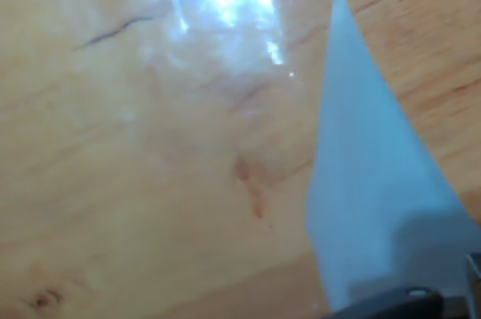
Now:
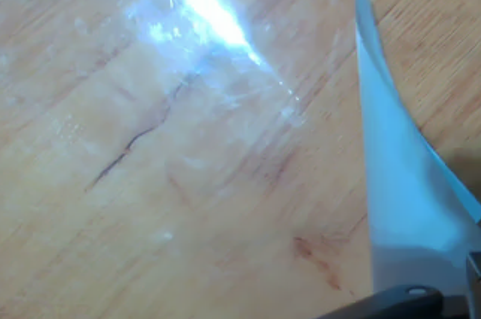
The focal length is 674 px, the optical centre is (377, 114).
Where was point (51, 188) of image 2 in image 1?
[44, 36]
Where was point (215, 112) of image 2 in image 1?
[212, 24]
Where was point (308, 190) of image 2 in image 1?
[267, 121]
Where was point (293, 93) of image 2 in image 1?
[284, 33]
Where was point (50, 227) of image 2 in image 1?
[30, 69]
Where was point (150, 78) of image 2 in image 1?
out of view
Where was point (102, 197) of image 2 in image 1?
[86, 60]
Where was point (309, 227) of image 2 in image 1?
[257, 154]
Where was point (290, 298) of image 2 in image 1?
[217, 210]
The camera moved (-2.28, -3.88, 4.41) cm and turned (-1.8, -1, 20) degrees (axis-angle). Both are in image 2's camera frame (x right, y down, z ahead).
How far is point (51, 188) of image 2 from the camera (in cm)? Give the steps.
In image 1: (44, 36)
Lens distortion: small
Without the rotation = (44, 36) rotated by (1.8, 1, -20) degrees = (48, 132)
Shift in y = 132 - 188 = -56 px
Pixels from centre = 132 - 114 = 18 px
Depth = (focal length * move down - pixels from centre * move ahead) / shift = (674 * (-3.88) - 18 * 4.41) / (-56) = (-2615.12 - 79.38) / (-56) = -2694.5 / (-56) = 48.1 cm
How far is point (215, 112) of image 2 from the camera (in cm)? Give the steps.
In image 1: (212, 24)
Lens distortion: small
Without the rotation = (212, 24) rotated by (1.8, 1, -20) degrees = (199, 63)
Shift in y = 63 - 112 = -49 px
Pixels from centre = 63 - 114 = -51 px
Depth = (focal length * move down - pixels from centre * move ahead) / shift = (674 * (-3.88) - (-51) * 4.41) / (-49) = (-2615.12 - (-224.91)) / (-49) = -2390.21 / (-49) = 48.8 cm
